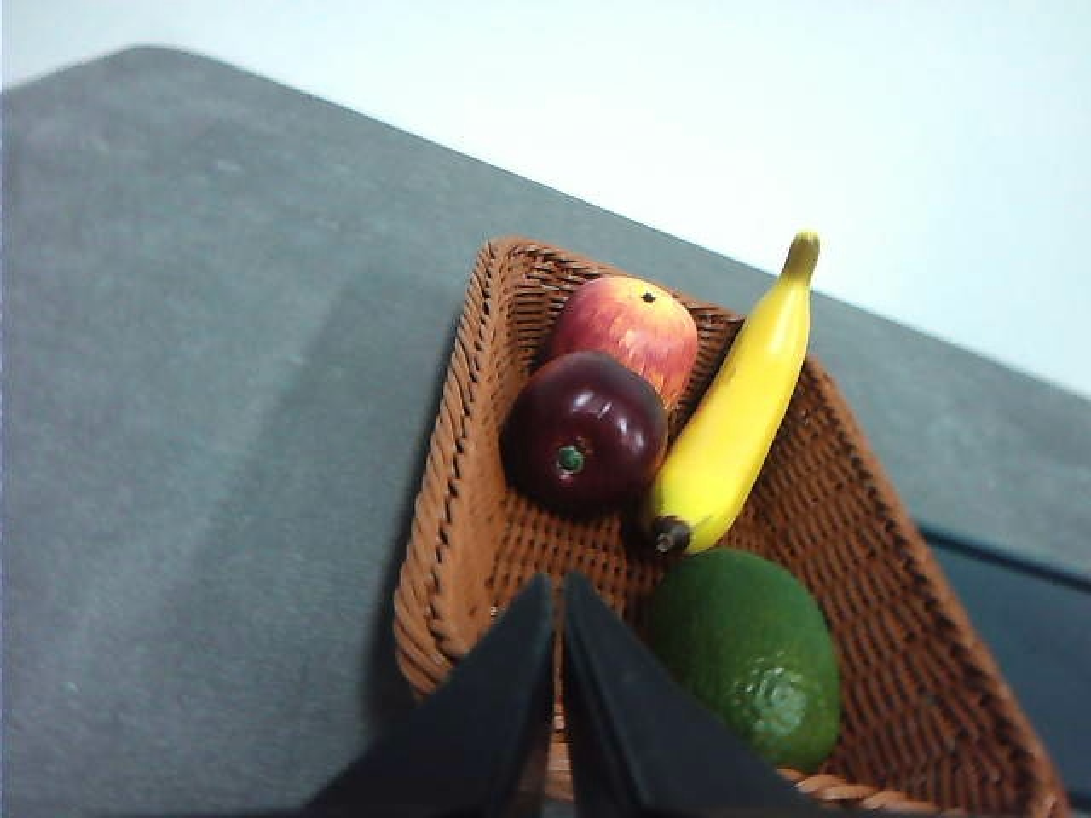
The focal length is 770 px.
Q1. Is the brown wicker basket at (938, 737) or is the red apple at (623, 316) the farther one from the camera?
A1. the red apple

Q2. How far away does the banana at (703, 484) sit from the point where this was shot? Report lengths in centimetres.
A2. approx. 30.1 cm

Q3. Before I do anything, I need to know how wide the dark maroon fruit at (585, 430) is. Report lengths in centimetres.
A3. approx. 6.0 cm

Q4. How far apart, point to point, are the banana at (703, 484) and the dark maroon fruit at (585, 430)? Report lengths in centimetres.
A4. approx. 5.3 cm

